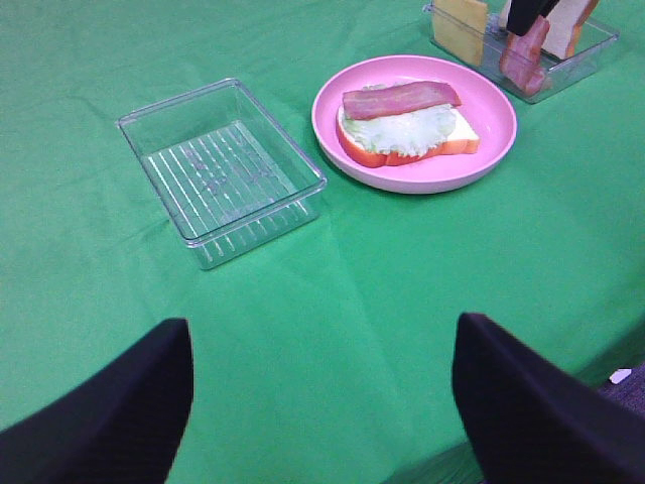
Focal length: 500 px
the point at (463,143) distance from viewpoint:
20.1 inches
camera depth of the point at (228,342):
15.4 inches
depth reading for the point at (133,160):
20.9 inches
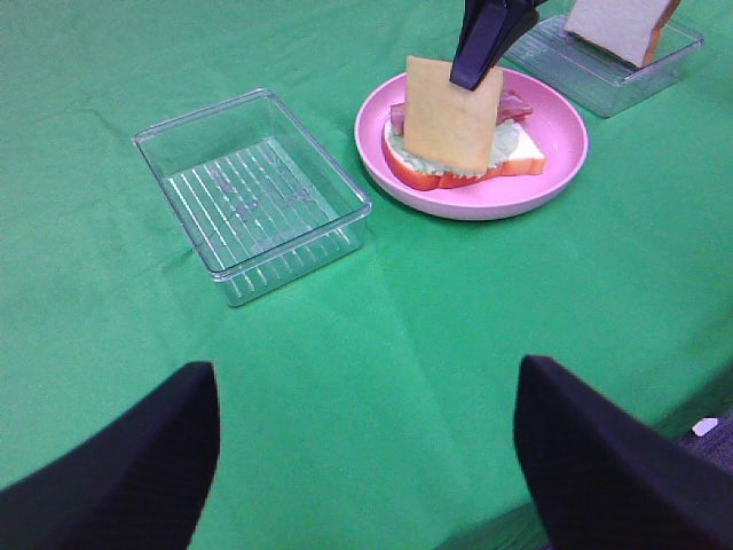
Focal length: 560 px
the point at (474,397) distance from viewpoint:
15.2 inches
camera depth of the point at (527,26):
16.8 inches
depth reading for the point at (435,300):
17.2 inches
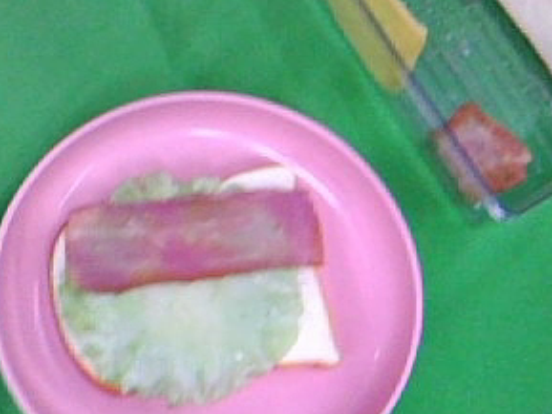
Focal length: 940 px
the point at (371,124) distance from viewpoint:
20.8 inches
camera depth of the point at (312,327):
18.3 inches
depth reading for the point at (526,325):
20.1 inches
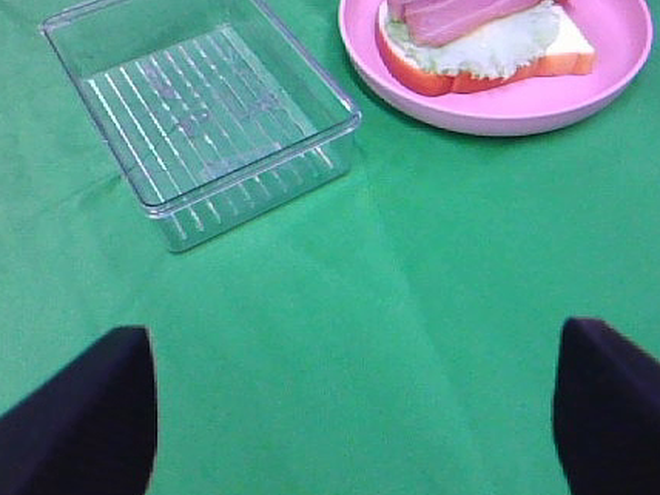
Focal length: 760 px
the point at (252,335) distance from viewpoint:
16.1 inches
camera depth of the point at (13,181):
18.8 inches
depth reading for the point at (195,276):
17.0 inches
